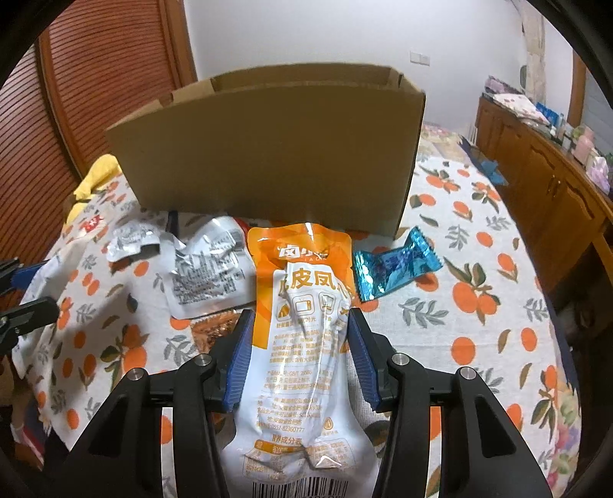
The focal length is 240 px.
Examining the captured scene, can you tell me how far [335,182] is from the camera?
0.163m

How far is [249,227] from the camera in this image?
0.674ft

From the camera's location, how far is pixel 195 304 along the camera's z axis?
0.499 feet

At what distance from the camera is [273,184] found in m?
0.179

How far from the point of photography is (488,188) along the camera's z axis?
228 millimetres

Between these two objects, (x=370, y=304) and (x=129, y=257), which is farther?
(x=129, y=257)

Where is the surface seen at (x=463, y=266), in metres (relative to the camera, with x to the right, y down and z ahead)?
(0.137, 0.011, 0.163)

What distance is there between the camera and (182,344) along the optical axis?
14.1 cm

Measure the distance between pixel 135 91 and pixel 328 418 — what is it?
1.190 metres

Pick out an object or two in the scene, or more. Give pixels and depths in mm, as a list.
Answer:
- orange-and-white snack pouch (302, 345): 96 mm
- silver packet (207, 276): 150 mm
- blue candy wrapper (394, 268): 155 mm

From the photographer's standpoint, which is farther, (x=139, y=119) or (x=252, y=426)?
(x=139, y=119)

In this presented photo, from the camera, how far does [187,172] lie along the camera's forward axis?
190 mm

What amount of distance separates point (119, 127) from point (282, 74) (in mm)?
249

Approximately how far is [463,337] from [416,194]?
15.9 centimetres

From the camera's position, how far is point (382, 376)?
67 mm

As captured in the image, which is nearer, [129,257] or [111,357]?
[111,357]

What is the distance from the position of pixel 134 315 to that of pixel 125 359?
0.131 ft

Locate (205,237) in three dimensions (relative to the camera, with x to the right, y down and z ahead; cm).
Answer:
(-6.7, -1.1, 15.8)
